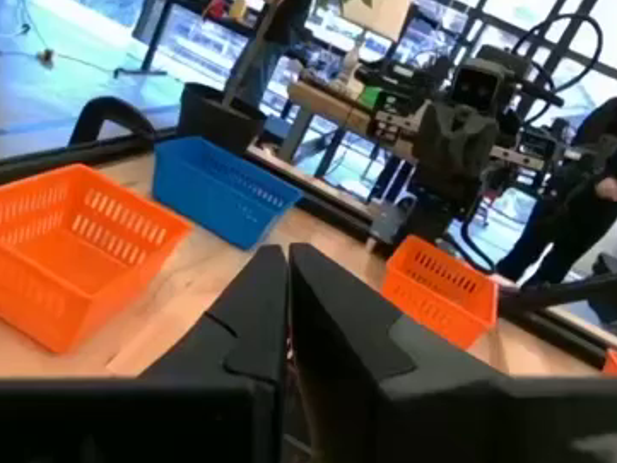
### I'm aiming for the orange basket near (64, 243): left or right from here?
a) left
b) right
a) left

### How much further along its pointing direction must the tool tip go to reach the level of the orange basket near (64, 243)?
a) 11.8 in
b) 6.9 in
a) 11.8 in

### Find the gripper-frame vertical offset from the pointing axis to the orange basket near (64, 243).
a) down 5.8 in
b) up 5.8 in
a) down 5.8 in

